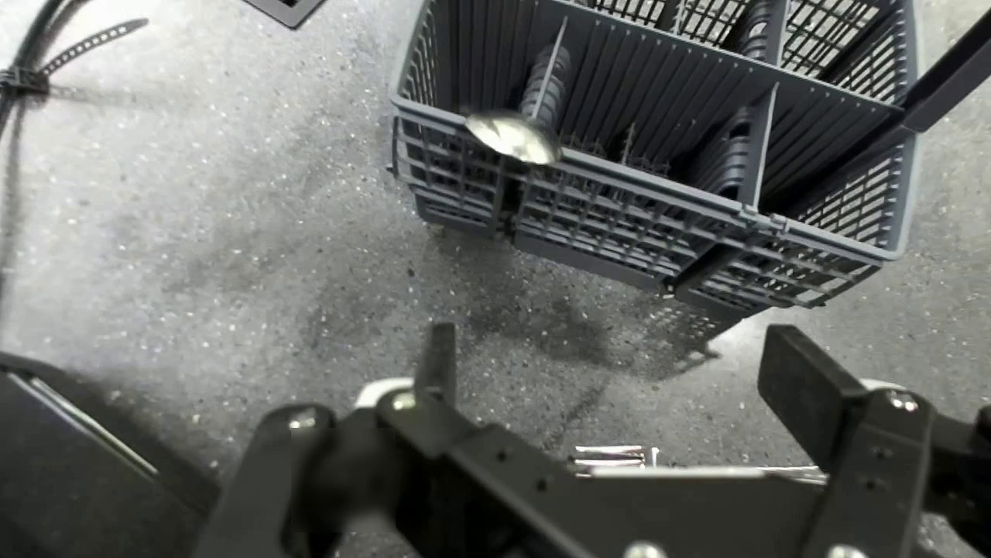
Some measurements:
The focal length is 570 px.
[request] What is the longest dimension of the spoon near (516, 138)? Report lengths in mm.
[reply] 36 mm
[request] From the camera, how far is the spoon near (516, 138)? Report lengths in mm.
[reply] 200 mm
